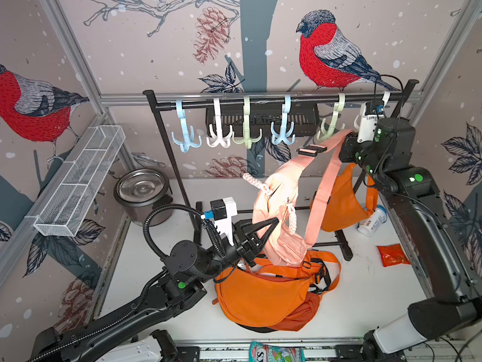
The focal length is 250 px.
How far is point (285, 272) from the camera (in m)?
0.909
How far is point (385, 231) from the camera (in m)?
1.030
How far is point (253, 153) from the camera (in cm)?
118.2
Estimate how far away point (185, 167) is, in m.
1.236
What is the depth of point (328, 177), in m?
0.714
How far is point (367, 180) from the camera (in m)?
0.843
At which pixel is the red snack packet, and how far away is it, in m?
(391, 255), 0.945 m
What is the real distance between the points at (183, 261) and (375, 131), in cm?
44.9
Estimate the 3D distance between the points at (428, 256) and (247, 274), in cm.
54.6
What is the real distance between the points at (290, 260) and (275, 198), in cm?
17.6
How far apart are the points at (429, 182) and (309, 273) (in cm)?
52.0
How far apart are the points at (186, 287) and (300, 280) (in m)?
0.439
